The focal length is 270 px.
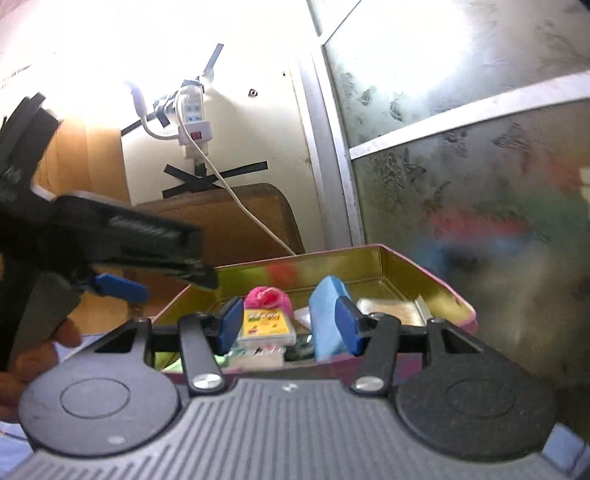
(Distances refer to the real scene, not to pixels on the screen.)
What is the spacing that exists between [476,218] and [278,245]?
0.346 m

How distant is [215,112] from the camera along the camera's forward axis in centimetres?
53.9

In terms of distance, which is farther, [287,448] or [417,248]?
[417,248]

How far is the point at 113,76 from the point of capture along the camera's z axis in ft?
1.506

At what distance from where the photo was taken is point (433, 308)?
0.242 metres

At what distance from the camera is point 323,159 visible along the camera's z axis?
1.829 feet

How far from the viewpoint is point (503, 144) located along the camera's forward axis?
0.203m

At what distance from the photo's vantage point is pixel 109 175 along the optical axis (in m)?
0.480

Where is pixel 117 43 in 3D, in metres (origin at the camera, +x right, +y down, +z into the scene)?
(-0.434, -0.482, 0.453)

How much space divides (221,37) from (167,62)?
0.144 m

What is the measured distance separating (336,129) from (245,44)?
322 millimetres

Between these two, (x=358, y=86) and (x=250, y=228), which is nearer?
(x=358, y=86)

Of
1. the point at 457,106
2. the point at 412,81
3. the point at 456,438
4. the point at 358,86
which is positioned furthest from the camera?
the point at 358,86

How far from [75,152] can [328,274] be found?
59.8 centimetres

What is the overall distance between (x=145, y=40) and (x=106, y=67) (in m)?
0.118

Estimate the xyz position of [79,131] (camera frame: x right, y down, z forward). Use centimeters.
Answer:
(-47.7, -23.5, 44.6)

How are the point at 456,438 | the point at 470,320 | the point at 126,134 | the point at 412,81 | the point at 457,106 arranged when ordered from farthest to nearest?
the point at 126,134 → the point at 412,81 → the point at 457,106 → the point at 470,320 → the point at 456,438

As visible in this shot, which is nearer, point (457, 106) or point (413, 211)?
point (457, 106)

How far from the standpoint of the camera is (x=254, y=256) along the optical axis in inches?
19.93

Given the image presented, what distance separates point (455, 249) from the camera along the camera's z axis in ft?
1.008

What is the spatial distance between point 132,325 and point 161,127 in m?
0.552

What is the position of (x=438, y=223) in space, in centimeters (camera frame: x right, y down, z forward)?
(20.0, -1.6, 33.0)

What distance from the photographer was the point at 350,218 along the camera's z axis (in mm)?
560
